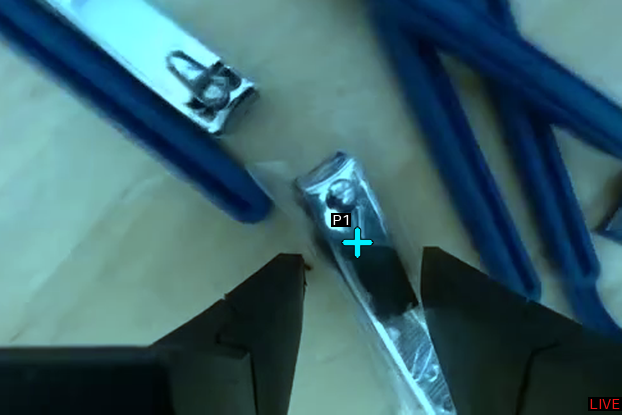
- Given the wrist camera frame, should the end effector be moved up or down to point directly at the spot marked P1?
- up
